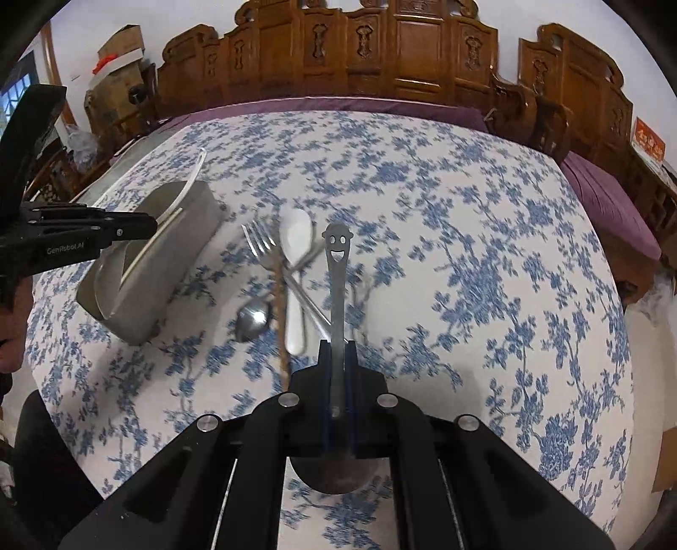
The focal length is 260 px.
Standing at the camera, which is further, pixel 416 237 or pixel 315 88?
pixel 315 88

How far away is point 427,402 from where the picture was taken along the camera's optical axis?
0.172 metres

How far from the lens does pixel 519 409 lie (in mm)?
155

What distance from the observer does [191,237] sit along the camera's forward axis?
0.259 metres

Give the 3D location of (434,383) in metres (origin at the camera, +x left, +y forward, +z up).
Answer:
(-0.075, 0.180, -0.075)

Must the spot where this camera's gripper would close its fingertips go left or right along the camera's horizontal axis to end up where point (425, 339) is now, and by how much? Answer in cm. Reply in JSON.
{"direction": "right", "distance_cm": 7.2}

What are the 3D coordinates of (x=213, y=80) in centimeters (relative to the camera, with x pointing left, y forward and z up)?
(73.8, 106.3, 122.7)

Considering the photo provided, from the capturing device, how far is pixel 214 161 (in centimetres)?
42.4

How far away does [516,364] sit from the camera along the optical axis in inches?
6.95

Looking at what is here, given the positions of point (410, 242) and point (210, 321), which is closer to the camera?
point (210, 321)

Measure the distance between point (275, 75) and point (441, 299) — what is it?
1.395 metres

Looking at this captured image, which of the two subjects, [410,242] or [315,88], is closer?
[410,242]

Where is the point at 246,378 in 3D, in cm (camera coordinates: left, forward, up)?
(7.3, 19.3, -7.5)

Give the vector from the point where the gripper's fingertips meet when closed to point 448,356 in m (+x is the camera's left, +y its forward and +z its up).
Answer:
(-0.089, 0.061, -0.020)

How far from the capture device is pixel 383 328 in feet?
0.692

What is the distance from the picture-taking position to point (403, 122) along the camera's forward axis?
46.6cm

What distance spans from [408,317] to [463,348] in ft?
0.179

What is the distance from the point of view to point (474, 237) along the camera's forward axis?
10.30 inches

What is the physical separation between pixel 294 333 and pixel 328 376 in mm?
113

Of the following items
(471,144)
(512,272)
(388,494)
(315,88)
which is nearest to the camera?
(388,494)

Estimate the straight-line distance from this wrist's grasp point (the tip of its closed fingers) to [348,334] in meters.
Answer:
0.081

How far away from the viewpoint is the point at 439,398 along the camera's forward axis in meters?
0.173

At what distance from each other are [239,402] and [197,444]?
5.48 inches

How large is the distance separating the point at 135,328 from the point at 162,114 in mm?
2027

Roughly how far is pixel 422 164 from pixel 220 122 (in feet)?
1.932

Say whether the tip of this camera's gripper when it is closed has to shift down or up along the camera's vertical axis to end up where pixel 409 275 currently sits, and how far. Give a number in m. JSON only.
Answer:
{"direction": "up", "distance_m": 0.046}

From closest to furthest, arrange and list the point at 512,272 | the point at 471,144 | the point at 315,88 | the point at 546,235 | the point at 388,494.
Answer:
1. the point at 388,494
2. the point at 512,272
3. the point at 546,235
4. the point at 471,144
5. the point at 315,88
